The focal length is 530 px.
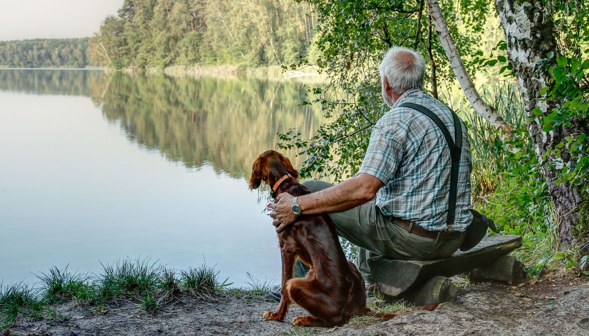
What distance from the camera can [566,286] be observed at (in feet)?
11.7

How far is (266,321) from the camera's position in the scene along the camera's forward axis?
3.28 meters

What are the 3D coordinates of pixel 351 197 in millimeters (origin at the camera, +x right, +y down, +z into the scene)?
(313, 163, 2902)

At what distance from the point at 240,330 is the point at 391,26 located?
4.33 metres

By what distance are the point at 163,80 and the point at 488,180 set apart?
45.8 meters

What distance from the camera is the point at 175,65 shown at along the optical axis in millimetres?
73938

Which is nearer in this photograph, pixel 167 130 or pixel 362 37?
pixel 362 37

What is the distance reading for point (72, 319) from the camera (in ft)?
10.8

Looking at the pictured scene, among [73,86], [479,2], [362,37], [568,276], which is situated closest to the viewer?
[568,276]

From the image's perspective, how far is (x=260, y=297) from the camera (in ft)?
13.5

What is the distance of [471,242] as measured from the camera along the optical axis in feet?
11.0

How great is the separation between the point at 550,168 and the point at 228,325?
8.58 ft

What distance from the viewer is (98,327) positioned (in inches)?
124

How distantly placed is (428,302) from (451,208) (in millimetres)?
618

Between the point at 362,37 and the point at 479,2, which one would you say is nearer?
the point at 362,37

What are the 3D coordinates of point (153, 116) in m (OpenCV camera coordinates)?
(-6.21, -2.24, 23.14)

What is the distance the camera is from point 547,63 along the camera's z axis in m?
3.85

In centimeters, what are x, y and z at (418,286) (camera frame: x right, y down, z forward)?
(78, 74, 332)

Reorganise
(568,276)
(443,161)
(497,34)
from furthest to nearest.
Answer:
(497,34) → (568,276) → (443,161)

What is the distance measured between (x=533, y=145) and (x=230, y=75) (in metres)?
53.0

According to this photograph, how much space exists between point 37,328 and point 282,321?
1.44 metres

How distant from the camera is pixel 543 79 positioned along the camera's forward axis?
12.7 ft

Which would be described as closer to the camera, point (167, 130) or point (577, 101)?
point (577, 101)
